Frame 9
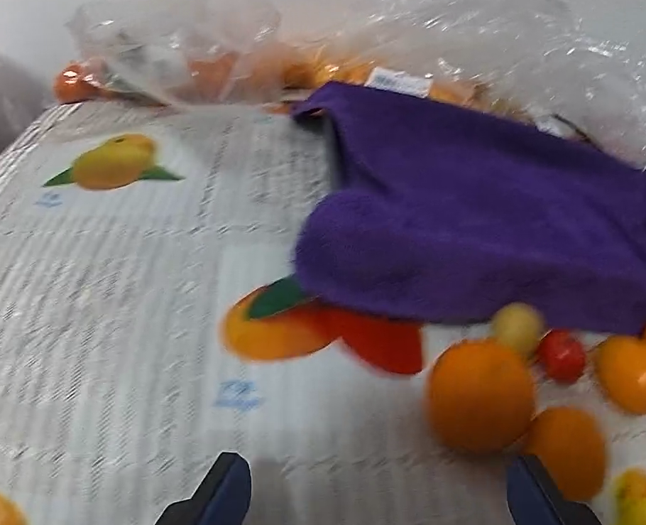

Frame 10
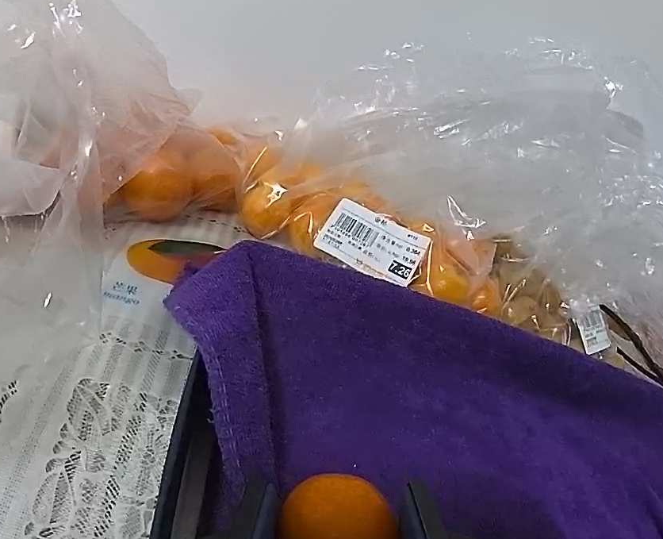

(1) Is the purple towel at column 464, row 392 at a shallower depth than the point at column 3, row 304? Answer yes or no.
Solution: no
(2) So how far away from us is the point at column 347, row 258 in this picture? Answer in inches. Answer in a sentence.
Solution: Measured from the camera, the point at column 347, row 258 is 10.5 inches away.
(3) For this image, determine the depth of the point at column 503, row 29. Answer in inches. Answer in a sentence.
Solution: The depth of the point at column 503, row 29 is 12.2 inches.
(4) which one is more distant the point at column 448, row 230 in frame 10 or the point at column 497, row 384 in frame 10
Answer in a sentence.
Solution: Between the point at column 448, row 230 in frame 10 and the point at column 497, row 384 in frame 10, the one lying at greater depth is the point at column 448, row 230 in frame 10.
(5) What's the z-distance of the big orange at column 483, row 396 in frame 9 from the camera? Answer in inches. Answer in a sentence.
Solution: The big orange at column 483, row 396 in frame 9 is at a depth of 5.0 inches.
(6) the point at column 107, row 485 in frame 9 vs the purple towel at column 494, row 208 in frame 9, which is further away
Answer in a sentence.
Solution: Between the point at column 107, row 485 in frame 9 and the purple towel at column 494, row 208 in frame 9, the one lying at greater depth is the purple towel at column 494, row 208 in frame 9.
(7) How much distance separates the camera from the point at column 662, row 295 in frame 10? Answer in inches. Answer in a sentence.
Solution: The point at column 662, row 295 in frame 10 lies at roughly 14.0 inches from the camera.
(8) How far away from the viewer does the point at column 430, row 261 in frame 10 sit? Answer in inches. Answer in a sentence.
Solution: The distance between the lens and the point at column 430, row 261 in frame 10 is 10.6 inches.
